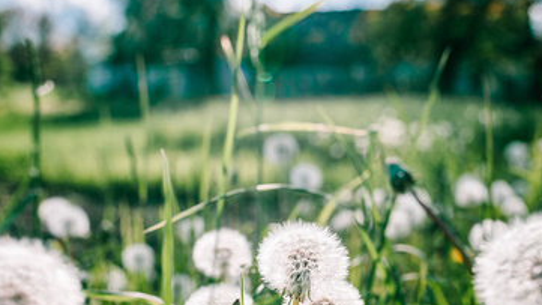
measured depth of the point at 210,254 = 16 inches
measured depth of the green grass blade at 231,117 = 15 inches
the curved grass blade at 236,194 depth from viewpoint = 15 inches
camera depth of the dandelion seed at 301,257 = 12 inches
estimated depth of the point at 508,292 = 12 inches
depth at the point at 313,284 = 12 inches
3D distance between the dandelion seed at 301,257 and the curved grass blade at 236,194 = 3 inches
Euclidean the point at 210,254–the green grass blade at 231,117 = 3 inches
